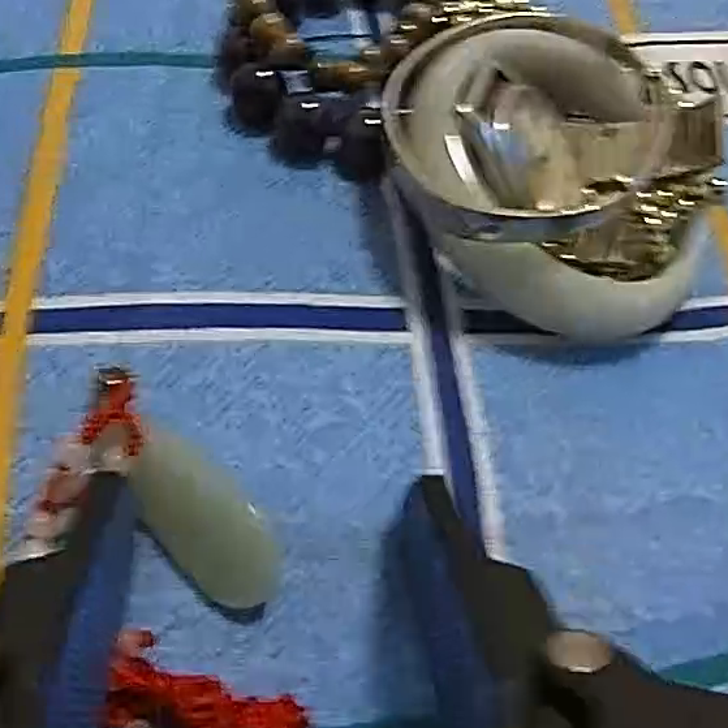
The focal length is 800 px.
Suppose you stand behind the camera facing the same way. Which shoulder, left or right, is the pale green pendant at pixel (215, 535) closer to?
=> left
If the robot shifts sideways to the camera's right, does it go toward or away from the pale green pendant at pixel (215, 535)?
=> away from
